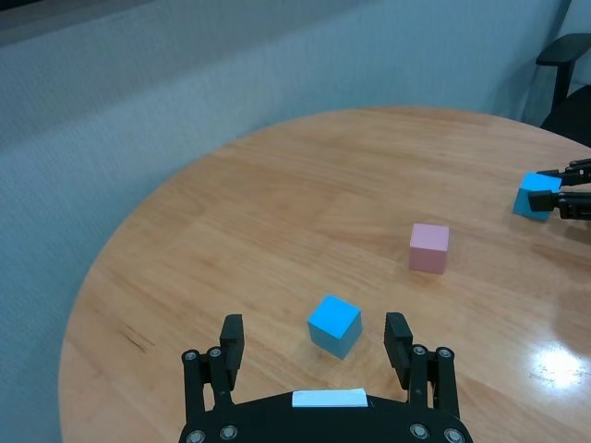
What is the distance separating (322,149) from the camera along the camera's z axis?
0.51 metres

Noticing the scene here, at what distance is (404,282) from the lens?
0.32m

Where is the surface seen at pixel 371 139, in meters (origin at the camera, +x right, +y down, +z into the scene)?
(0.112, -0.119, 0.505)

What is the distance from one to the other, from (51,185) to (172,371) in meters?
0.30

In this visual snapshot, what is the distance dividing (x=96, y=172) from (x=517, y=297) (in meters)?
0.49

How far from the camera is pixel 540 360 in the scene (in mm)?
251

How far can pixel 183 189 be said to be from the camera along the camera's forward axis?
0.50 m

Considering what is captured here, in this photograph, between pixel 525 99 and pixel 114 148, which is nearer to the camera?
pixel 114 148

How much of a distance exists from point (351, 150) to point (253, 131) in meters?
0.18

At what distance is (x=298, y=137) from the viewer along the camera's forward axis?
0.55m

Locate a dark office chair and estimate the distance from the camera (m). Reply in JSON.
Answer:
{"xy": [568, 65], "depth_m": 1.002}

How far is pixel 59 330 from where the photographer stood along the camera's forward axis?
53.3cm

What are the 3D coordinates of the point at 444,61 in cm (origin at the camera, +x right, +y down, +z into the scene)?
(35.9, -38.4, 84.2)

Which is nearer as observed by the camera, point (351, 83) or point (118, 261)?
point (118, 261)

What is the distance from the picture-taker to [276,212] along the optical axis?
423mm

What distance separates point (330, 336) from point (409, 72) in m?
0.70

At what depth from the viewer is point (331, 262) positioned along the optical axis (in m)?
0.35

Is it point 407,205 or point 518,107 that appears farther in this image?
point 518,107
